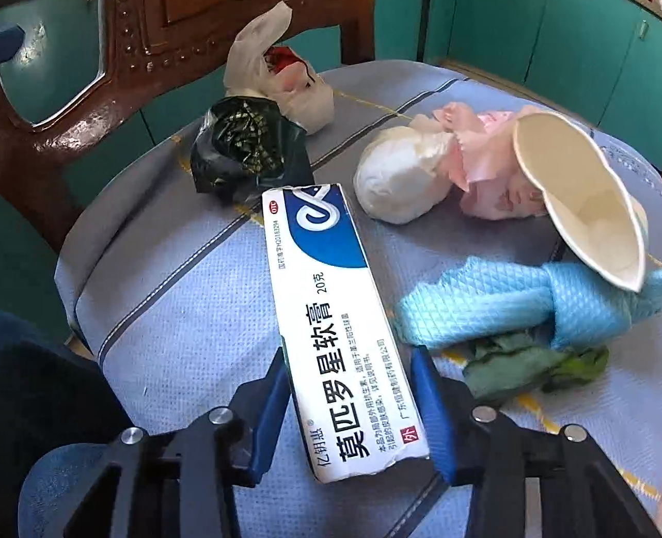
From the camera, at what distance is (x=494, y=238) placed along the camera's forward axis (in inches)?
6.37

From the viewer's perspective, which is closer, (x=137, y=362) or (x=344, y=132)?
(x=137, y=362)

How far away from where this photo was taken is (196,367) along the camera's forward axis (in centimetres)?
13.3

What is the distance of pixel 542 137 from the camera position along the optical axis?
4.33 inches

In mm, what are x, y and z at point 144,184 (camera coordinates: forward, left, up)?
(195, 135, 60)

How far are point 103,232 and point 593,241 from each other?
0.885 ft

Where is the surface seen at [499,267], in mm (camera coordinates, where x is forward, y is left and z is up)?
(127, -74, 1)

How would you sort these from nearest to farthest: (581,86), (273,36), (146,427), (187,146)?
1. (146,427)
2. (273,36)
3. (187,146)
4. (581,86)

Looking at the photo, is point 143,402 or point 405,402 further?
point 143,402

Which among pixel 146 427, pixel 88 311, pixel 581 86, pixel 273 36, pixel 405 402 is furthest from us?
pixel 581 86

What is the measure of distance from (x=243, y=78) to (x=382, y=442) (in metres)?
0.23

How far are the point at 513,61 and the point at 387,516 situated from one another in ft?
5.55

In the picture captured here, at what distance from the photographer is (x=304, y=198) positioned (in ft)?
0.51

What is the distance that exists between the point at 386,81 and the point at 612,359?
0.31m

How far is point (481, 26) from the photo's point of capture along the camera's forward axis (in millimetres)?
1049

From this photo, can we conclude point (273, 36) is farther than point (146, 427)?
Yes

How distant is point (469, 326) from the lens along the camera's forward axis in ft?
0.39

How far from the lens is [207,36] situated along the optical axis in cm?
17.8

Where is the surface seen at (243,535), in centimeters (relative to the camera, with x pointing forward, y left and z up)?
(8.9, 3.7, -10.5)

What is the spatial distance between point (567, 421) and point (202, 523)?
144mm

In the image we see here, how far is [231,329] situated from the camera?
144 millimetres

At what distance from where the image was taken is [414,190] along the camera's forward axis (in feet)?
0.46

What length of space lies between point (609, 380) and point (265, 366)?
0.17 m
